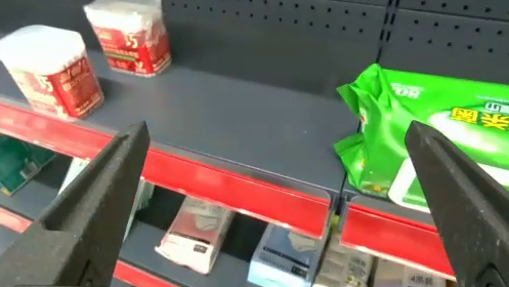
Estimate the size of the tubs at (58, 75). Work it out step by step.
True span ≈ 11.2 cm
Endpoints: (26, 27), (84, 114)
Apparent span = √((84 - 26)² + (114 - 27)²) = 105 px
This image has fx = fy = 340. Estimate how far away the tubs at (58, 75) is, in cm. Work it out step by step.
Distance from the camera = focal length · true span / apparent span = 340 · 11.2 / 105 = 36.3 cm
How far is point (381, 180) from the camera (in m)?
0.260
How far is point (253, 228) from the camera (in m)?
0.748
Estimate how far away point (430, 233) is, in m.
0.272
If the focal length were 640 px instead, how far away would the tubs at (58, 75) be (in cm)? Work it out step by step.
Distance from the camera = focal length · true span / apparent span = 640 · 11.2 / 105 = 68.3 cm
